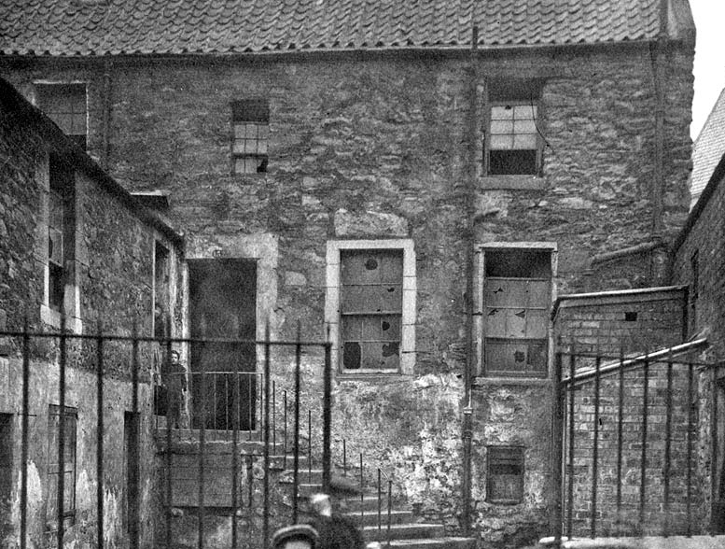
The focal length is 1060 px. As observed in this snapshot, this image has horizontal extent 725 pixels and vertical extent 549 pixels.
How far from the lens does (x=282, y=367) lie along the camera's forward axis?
49.4 ft

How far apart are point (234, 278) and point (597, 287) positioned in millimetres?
5290

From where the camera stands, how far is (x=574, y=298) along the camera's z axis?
12.9m

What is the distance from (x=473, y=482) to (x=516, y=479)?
0.61 m

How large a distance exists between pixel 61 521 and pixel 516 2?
39.8ft

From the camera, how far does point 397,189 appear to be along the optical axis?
50.1ft

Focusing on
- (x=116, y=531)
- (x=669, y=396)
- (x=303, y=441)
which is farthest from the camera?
(x=303, y=441)

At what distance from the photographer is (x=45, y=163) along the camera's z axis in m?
10.3

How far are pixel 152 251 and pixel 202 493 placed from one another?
29.5ft

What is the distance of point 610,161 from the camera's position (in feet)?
49.2

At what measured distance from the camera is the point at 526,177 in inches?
597

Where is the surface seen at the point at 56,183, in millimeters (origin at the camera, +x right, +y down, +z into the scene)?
(-3179, -945, 10918)

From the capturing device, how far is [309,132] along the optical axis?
605 inches

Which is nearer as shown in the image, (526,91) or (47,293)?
(47,293)

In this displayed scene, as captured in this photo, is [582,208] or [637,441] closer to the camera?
[637,441]

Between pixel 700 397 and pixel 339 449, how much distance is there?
5.73 metres

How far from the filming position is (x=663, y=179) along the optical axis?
14.8 meters

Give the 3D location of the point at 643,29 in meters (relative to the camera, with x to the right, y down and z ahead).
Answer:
(3.94, -3.43, 14.80)

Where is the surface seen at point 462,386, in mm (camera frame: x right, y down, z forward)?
(1415, 1580, 14992)

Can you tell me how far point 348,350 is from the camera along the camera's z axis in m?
15.5

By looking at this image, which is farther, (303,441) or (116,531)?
(303,441)

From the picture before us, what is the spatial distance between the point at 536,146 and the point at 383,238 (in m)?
2.60

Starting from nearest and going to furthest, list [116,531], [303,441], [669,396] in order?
[669,396], [116,531], [303,441]
